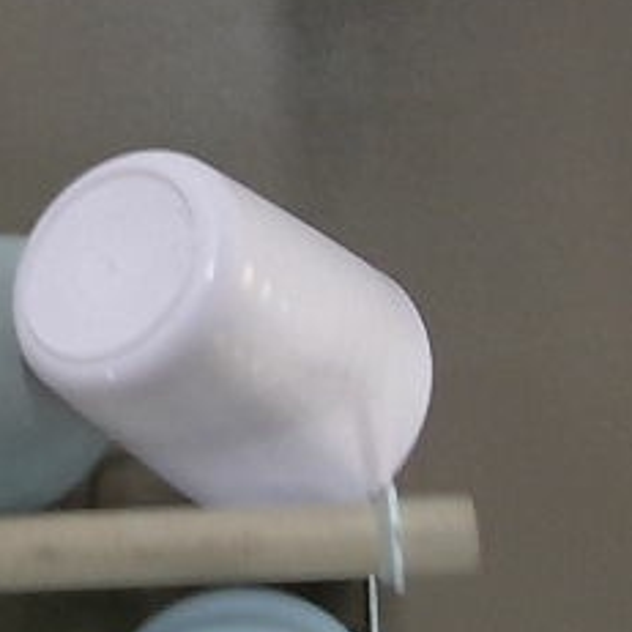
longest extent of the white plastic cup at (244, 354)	0.097 m
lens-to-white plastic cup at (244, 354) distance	0.260 m
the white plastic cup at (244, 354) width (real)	0.063 m
